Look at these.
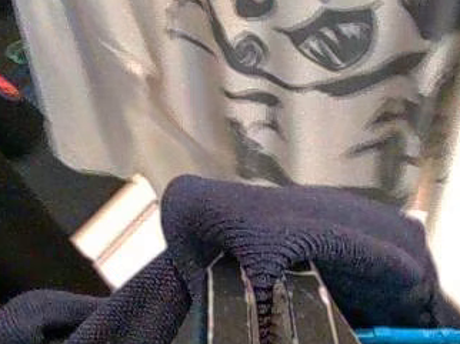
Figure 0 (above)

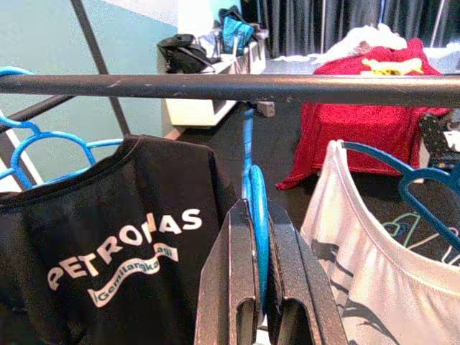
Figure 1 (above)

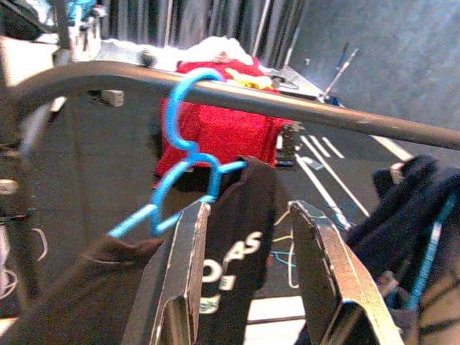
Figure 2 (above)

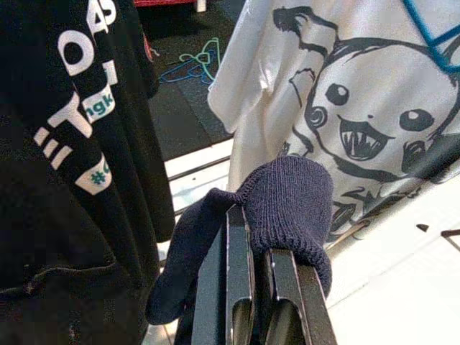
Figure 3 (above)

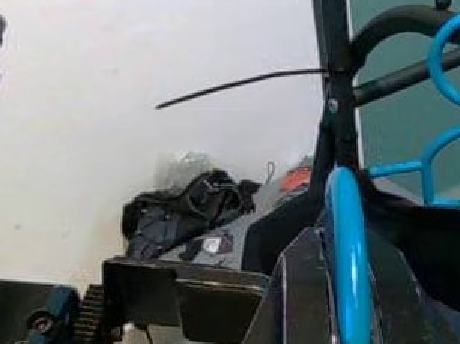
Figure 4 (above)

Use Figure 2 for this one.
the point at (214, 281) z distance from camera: 13.4 inches
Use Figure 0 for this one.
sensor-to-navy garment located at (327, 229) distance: 3.9 inches
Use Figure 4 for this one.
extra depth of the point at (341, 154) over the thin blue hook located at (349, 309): 15.1 inches
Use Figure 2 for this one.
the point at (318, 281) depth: 3.1 inches
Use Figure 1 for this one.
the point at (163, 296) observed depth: 16.2 inches
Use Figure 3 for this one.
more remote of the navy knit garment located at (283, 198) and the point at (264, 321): The navy knit garment located at (283, 198)
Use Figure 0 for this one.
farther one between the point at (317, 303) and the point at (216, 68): The point at (216, 68)
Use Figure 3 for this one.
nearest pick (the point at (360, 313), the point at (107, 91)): The point at (107, 91)
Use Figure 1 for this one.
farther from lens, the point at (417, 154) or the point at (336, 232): The point at (417, 154)
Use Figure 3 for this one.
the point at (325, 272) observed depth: 2.9 inches
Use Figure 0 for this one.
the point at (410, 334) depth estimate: 4.2 inches
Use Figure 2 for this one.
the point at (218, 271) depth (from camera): 13.2 inches
